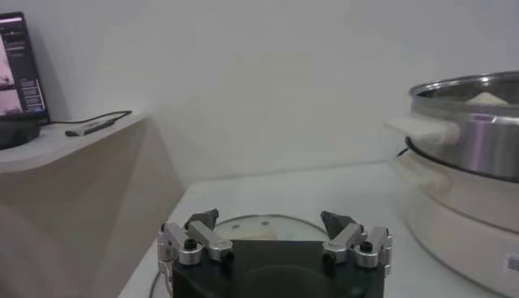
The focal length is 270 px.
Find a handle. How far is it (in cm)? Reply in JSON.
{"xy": [433, 130], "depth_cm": 28.2}
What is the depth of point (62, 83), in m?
0.65
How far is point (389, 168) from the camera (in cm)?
64.4
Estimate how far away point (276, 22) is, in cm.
59.4
